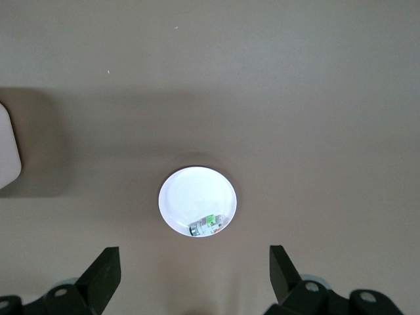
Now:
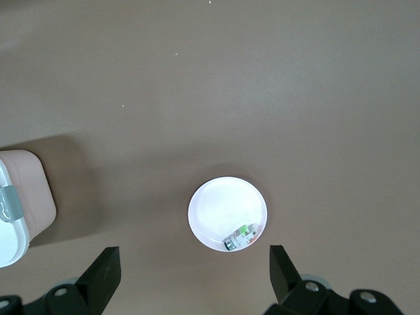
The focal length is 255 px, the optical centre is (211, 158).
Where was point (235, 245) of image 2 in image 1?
[199, 232]
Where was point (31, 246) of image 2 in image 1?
out of view
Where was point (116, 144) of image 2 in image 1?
[95, 111]
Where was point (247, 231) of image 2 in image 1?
[213, 221]
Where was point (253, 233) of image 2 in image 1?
[219, 225]
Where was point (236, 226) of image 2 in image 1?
[204, 214]
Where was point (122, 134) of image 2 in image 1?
[103, 101]
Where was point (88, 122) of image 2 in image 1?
[67, 81]
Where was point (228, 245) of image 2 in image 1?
[193, 230]
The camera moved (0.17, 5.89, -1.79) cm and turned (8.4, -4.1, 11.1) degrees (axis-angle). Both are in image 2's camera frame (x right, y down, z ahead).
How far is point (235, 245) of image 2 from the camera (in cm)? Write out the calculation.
Match in image 1: (199, 232)
Lens distortion: small
Without the rotation = (199, 232) rotated by (-8.4, 4.1, -11.1) degrees = (236, 274)
Parallax in y = 274 - 245 = 29 px
Pixels from centre = 274 - 158 = 116 px
Depth = (focal length * move down - pixels from centre * move ahead) / parallax = (255 * 5.89 - 116 * (-1.79)) / 29 = (1501.95 - (-207.64)) / 29 = 1709.59 / 29 = 59.0 cm
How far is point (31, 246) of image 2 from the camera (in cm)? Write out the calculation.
Match in image 1: out of view, so can't triangulate
Depth by eye ~ 64.1 cm
